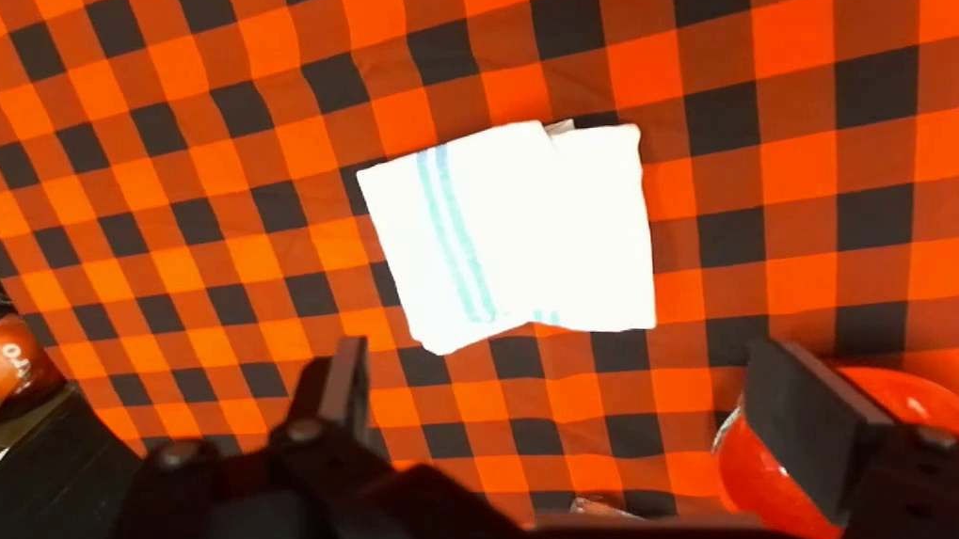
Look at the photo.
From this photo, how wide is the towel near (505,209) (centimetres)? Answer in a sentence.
In reality, the towel near (505,209) is 18.7 centimetres wide.
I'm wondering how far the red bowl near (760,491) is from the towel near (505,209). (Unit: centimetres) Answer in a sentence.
The straight-line distance between the towel near (505,209) and the red bowl near (760,491) is 29.7 centimetres.
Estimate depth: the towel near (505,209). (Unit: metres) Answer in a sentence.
The z-distance from the camera to the towel near (505,209) is 0.467 metres.
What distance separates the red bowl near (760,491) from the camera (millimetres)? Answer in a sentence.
The red bowl near (760,491) sits 527 millimetres from the camera.
